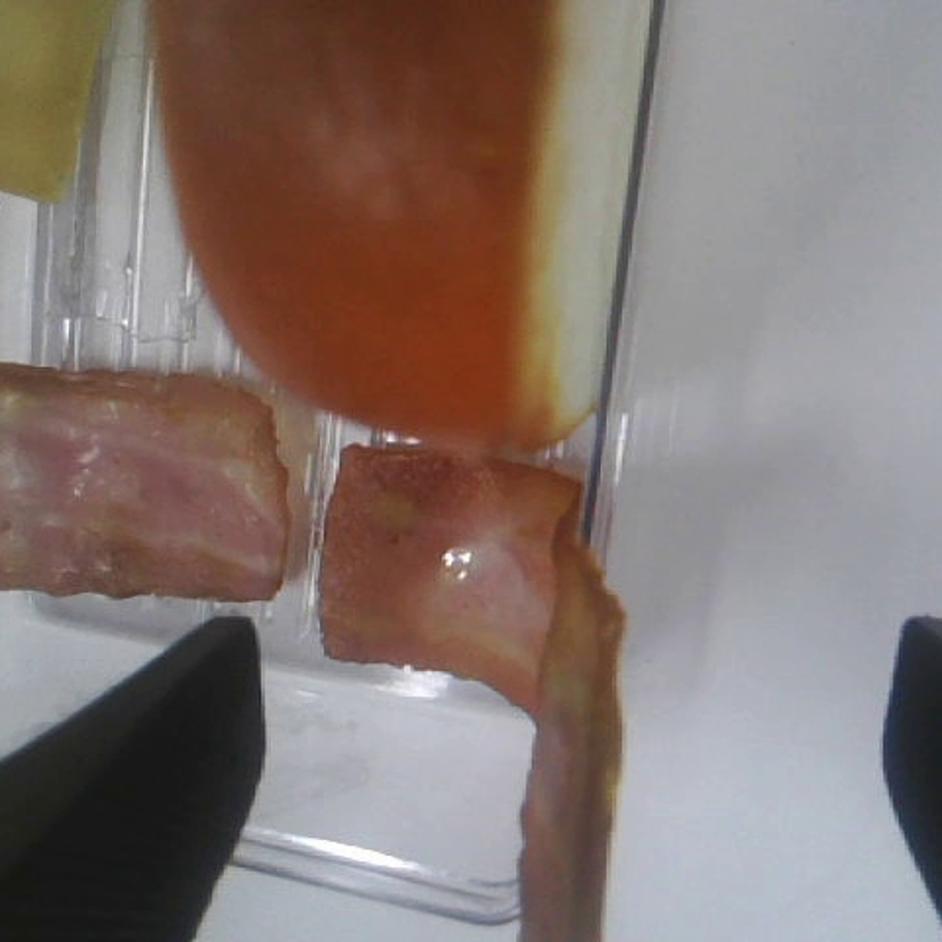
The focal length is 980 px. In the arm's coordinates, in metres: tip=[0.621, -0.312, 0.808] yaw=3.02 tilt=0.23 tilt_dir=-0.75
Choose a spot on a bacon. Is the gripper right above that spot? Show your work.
Bacon: pixel (118, 485)
Going straight down, the gripper lands at: (633, 526)
Error right in the image ≈ -0.099 m
Error up in the image ≈ 0.003 m
Image right, in the arm's axes = (cos(yaw), sin(yaw)) = (cos(3.02), sin(3.02)) = (-0.993, 0.121)
Image up, in the arm's axes = (-sin(yaw), cos(yaw)) = (-0.121, -0.993)
Move = error right × image right + error up × image up = -0.099 × (-0.993, 0.121) + 0.003 × (-0.121, -0.993) = (0.098, -0.015) m
New position = tip + move = (0.621, -0.312) + (0.098, -0.015) = (0.719, -0.327) m
Length of the move = √(0.098² + (-0.015)²) = 0.099 m
Lined up (within 0.02 m)? 0.099 ≥ 0.02, so no
